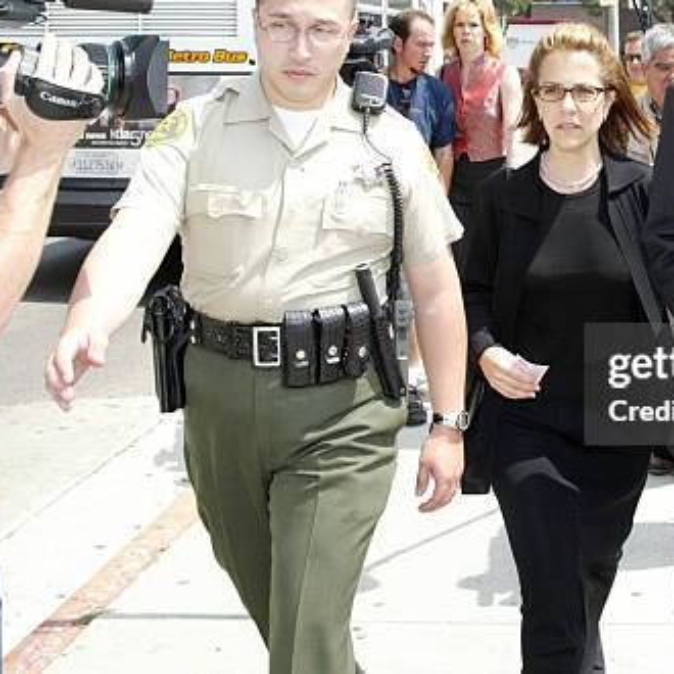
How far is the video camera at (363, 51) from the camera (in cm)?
556.6
